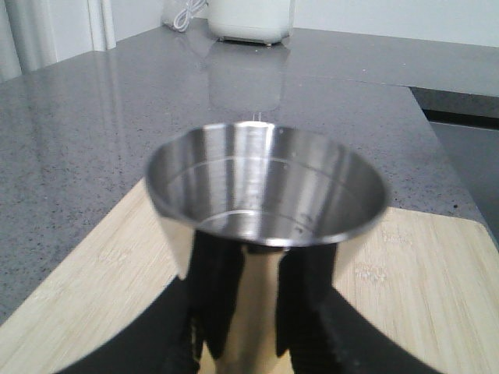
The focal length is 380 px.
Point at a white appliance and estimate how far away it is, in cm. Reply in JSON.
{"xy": [257, 21], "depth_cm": 91.0}
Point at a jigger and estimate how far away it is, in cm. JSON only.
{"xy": [262, 200], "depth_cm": 11.9}
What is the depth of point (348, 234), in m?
0.06
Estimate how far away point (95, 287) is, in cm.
21.9
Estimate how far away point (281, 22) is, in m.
0.93
